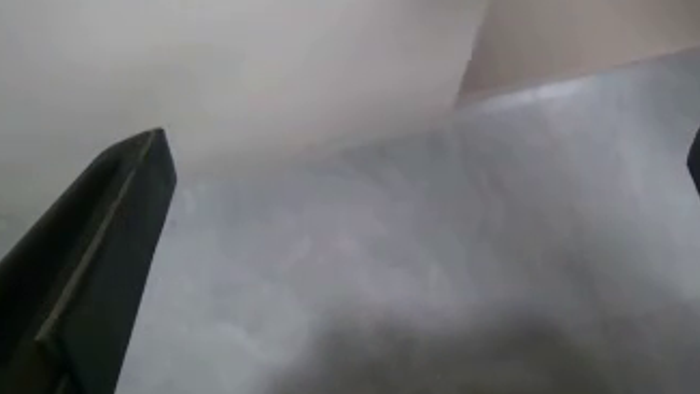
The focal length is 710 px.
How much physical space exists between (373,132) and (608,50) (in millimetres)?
245

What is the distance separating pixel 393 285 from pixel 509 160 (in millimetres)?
190

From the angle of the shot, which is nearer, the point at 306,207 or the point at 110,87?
the point at 110,87

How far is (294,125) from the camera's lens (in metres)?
0.596

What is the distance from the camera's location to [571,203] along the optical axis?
764mm

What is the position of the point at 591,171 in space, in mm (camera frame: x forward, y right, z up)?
(771, 270, 29)

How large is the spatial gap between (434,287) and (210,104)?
13.63 inches

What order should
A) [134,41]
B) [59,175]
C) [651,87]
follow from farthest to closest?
[651,87]
[59,175]
[134,41]

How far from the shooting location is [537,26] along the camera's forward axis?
2.244 ft

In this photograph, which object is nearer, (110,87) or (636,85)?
(110,87)

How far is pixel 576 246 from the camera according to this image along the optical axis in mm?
753

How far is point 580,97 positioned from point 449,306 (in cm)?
28.3

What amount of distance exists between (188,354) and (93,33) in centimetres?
44.2

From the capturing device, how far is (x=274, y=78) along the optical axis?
491 mm

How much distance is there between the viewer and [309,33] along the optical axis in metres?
0.436

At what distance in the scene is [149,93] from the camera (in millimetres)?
467

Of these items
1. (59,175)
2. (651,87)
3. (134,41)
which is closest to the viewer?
(134,41)

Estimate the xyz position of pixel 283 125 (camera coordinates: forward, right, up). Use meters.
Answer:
(0.590, -0.054, 0.060)

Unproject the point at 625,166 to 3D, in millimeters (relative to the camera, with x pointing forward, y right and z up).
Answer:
(769, 309, 34)

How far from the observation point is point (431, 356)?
2.407ft

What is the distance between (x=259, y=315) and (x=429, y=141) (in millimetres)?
266

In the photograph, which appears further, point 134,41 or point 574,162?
point 574,162

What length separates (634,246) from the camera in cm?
75.0
